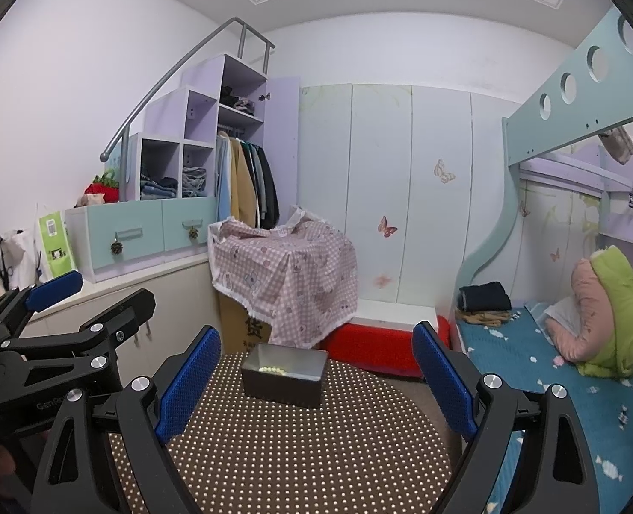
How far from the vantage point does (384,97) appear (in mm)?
1470

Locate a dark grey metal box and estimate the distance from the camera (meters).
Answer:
[285, 374], 0.406 meters

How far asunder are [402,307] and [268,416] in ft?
4.650

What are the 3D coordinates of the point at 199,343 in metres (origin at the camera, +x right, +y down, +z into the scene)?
(-0.047, 0.035, 0.096)

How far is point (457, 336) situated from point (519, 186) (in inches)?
40.03

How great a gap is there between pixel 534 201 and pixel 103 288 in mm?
2266

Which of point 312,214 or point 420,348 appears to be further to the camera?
point 312,214

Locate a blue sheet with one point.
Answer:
(553, 380)

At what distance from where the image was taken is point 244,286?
1170 millimetres

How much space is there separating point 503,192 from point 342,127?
1.130 m

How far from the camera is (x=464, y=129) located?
1331mm

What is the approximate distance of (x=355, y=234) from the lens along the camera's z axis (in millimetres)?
1728

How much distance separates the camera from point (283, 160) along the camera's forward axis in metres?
1.710

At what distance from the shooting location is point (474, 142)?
1325mm

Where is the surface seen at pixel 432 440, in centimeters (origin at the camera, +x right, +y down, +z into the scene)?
(18.5, 29.1, 31.6)

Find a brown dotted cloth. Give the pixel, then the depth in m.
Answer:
(297, 453), 0.310 m

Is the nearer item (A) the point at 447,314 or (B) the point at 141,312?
(B) the point at 141,312

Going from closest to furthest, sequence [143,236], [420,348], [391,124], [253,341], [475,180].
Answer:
[420,348] < [143,236] < [253,341] < [475,180] < [391,124]

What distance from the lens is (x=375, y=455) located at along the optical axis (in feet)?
0.999

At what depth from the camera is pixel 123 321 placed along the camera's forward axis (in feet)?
0.337
